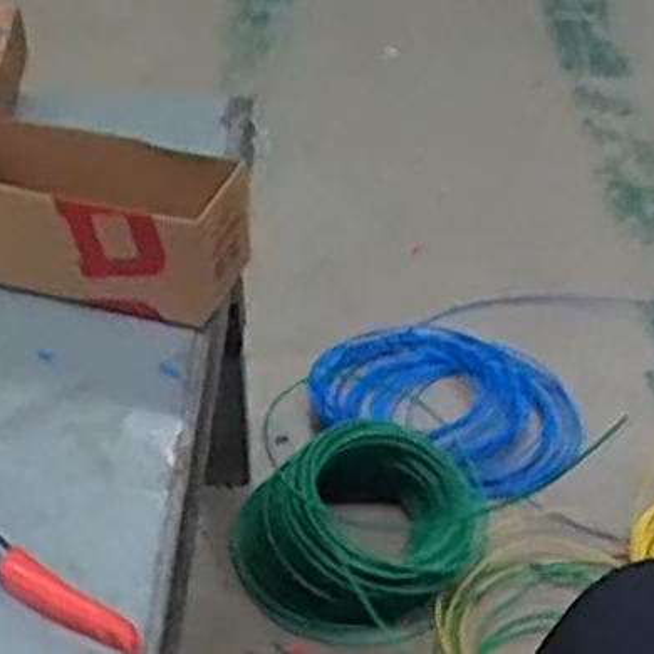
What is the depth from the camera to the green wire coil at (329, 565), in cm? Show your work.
Opposite edges: (440, 449), (271, 619)
Real size across the view ≈ 23.2 cm
Size in pixels = √((440 − 271)² + (619 − 449)²) = 240 px
Focal length ≈ 1150 px
Distance = focal length × real size / size in pixels = 1150 × 23.2 / 240 = 111.2 cm
